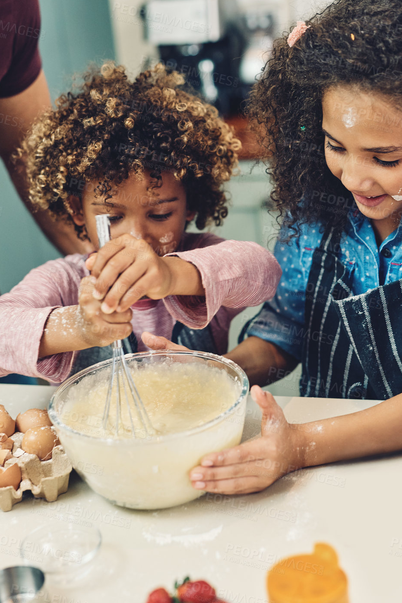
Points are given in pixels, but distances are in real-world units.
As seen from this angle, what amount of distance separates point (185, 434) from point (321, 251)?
2.05 ft

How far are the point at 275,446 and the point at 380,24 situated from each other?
0.61m

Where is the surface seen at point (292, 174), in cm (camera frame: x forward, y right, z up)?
(117, 18, 25)

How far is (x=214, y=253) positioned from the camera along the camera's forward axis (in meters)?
1.03

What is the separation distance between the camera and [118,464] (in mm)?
699

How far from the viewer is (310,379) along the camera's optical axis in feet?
4.23

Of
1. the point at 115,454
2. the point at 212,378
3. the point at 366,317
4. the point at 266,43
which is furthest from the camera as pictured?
the point at 266,43

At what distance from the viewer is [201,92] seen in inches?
110

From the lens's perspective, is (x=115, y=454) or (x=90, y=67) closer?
(x=115, y=454)

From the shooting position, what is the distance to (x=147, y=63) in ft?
9.20

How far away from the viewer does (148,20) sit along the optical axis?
287 cm

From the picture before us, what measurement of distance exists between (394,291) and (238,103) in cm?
207

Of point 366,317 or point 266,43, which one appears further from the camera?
point 266,43

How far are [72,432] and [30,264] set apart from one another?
176cm

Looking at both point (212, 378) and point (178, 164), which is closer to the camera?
point (212, 378)

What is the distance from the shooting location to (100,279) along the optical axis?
2.62 feet

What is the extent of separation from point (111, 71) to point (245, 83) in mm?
1963

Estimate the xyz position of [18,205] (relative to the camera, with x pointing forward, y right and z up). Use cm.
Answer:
(225, -68, 36)

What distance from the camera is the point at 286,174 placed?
1186 millimetres

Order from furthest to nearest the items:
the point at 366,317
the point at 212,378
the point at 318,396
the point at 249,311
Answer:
the point at 249,311, the point at 318,396, the point at 366,317, the point at 212,378

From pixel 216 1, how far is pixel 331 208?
2.11m

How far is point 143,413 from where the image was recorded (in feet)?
2.69

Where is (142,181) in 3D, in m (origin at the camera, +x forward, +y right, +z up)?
(1.09, -0.11, 0.22)
